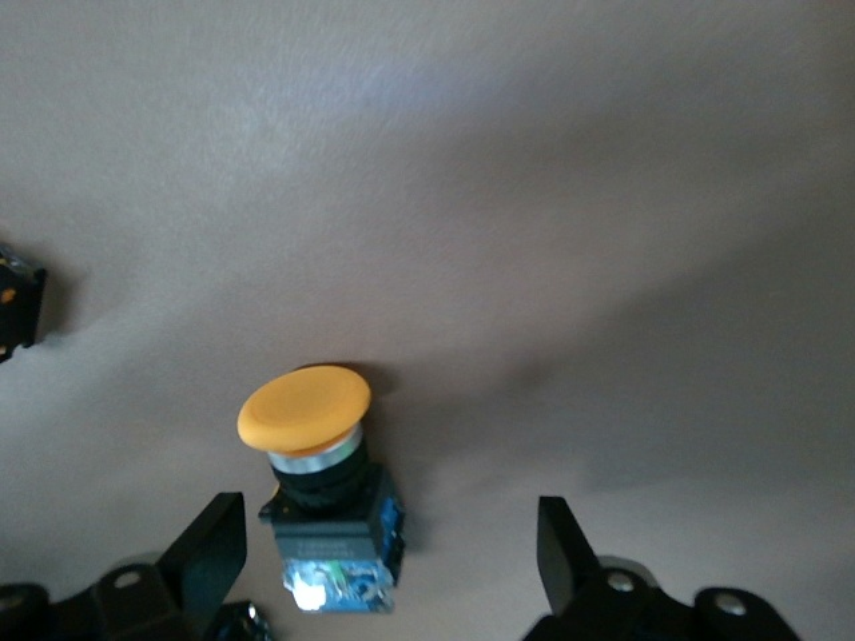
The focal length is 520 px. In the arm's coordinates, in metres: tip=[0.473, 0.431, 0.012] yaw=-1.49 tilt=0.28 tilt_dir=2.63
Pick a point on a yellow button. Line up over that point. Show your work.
Yellow button: at (307, 407)
Where the gripper would land: (407, 477)
Offset right in the picture ≈ -0.023 m
Offset up in the picture ≈ 0.039 m
Picture right, in the arm's axes = (cos(yaw), sin(yaw)) = (cos(-1.49), sin(-1.49)) = (0.081, -0.997)
Picture up, in the arm's axes = (-sin(yaw), cos(yaw)) = (0.997, 0.081)
Move = offset right × picture right + offset up × picture up = -0.023 × (0.081, -0.997) + 0.039 × (0.997, 0.081) = (0.037, 0.026) m
Target = tip + move = (0.473, 0.431) + (0.037, 0.026) = (0.510, 0.457) m
Distance to move = √(0.037² + 0.026²) = 0.045 m
Lined up already (within 0.02 m)? 0.045 ≥ 0.02, so no
